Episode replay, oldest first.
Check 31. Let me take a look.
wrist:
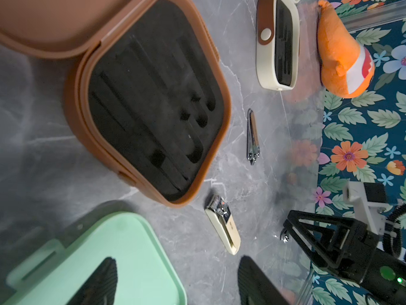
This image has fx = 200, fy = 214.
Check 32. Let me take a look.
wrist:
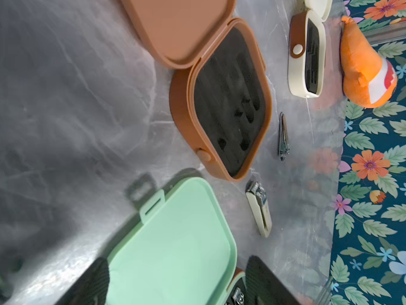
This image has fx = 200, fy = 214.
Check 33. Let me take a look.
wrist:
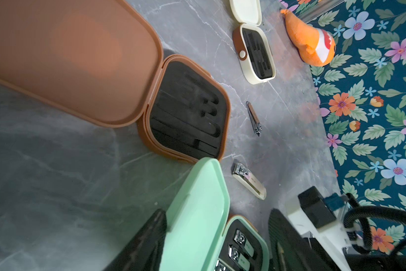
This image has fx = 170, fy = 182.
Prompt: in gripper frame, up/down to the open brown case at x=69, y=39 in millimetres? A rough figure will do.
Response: 85mm up

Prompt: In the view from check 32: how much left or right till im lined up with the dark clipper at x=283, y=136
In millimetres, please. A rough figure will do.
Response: 143mm right

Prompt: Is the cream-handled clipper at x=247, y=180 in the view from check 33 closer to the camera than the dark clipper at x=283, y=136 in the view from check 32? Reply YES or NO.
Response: YES

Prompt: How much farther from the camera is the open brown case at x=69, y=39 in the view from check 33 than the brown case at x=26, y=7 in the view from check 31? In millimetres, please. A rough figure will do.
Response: 44mm

